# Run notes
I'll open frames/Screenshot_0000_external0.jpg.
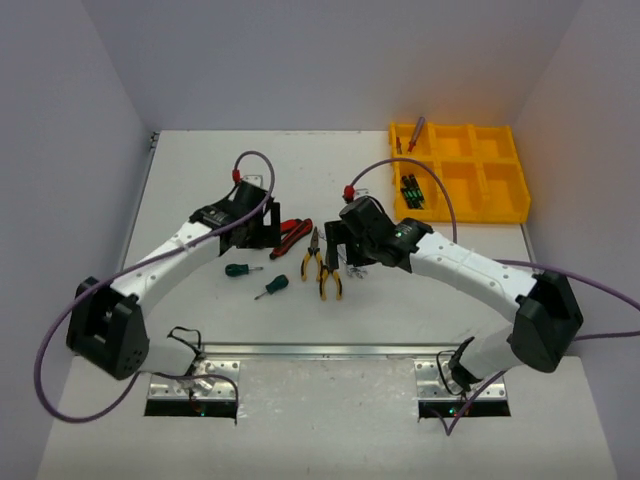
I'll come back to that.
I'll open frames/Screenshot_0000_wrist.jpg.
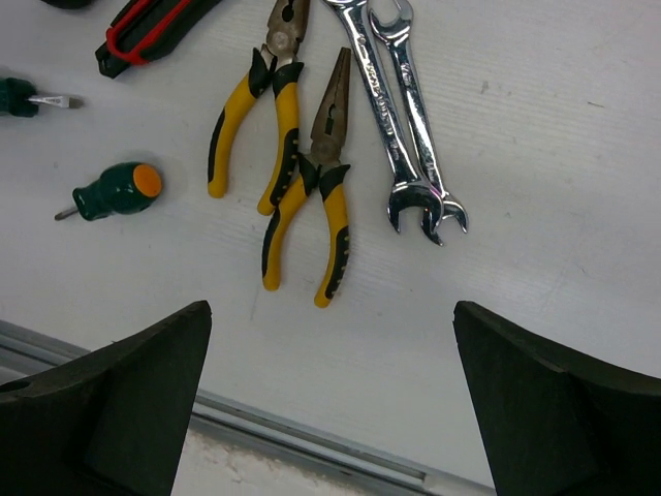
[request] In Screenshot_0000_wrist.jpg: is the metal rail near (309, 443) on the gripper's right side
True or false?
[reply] false
